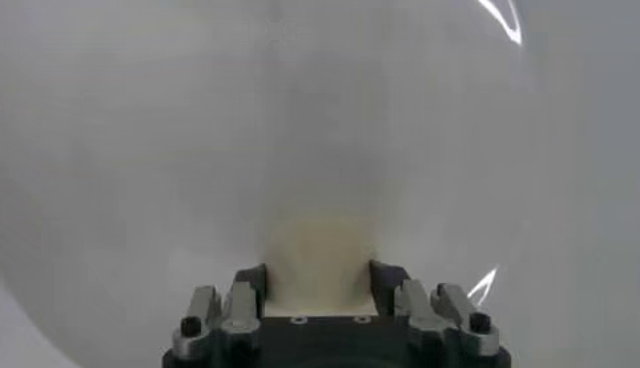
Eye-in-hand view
Say the depth of point (48, 263). Roughly is fine.
=> It's roughly 0.21 meters from the lens.
Say the depth of point (355, 51). Roughly is fine.
=> It's roughly 0.25 meters from the lens.
Say the depth of point (5, 201). Roughly is fine.
=> It's roughly 0.20 meters from the lens.
